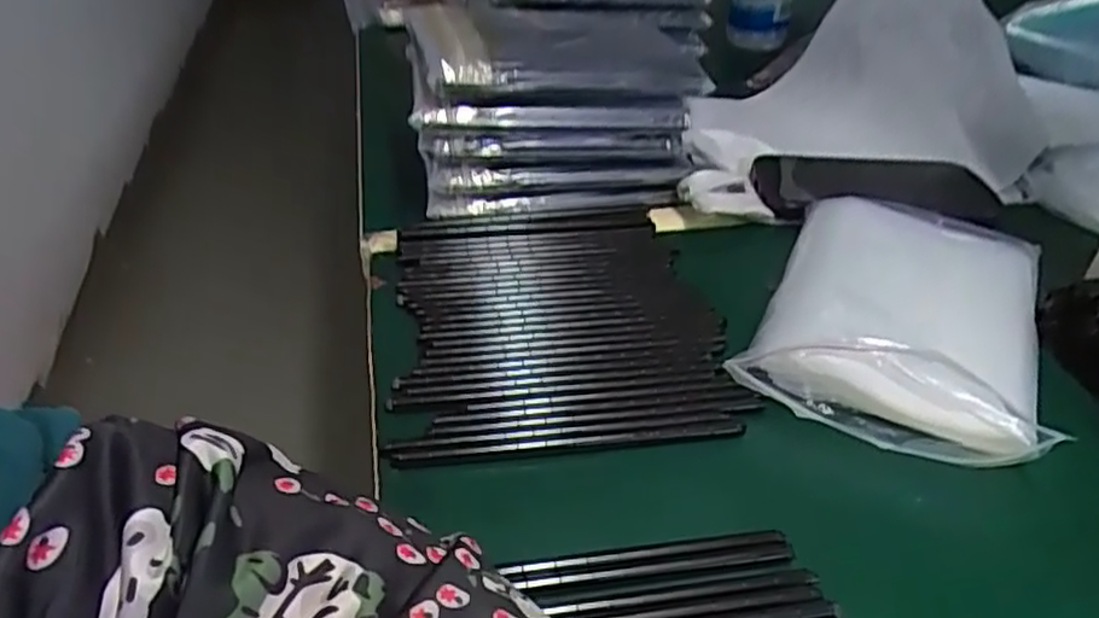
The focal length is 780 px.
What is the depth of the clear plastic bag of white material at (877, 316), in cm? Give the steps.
Opposite edges: (724, 364), (1038, 364)
True size ≈ 17.8 cm
Size in pixels = 1038 - 724 = 314 px
Depth = focal length * true size / size in pixels = 780 * 17.8 / 314 = 44.2 cm
